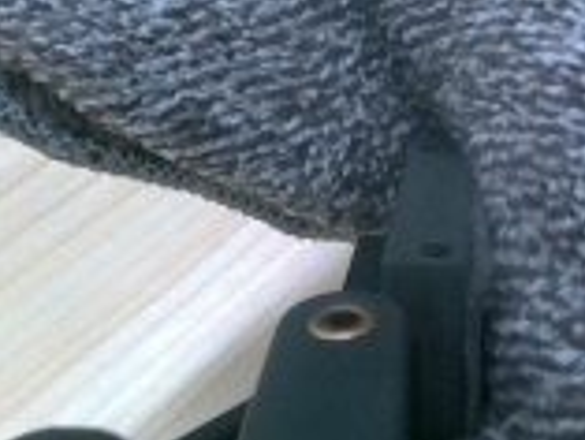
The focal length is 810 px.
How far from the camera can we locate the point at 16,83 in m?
0.11

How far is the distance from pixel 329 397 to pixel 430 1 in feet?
0.16

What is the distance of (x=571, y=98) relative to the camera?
0.269 feet

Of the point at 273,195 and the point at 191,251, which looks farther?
the point at 191,251

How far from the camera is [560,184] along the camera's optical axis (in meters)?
0.08

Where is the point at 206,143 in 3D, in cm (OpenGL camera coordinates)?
(-1.0, 0.9, -10.1)

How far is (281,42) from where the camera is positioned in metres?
0.10

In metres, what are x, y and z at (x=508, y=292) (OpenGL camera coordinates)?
(0.021, -0.007, -0.078)

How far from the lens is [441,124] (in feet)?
0.31

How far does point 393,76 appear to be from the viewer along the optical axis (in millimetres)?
98

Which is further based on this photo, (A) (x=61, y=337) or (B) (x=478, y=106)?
(A) (x=61, y=337)

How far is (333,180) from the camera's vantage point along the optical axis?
0.338ft

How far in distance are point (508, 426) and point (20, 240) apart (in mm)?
190

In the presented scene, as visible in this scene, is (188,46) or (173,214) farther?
(173,214)

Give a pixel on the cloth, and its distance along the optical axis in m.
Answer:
[311,13], 0.097 m

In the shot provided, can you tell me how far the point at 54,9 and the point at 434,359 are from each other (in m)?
0.06

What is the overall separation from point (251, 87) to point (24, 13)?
1.05 inches

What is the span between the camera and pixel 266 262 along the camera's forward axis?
0.774ft
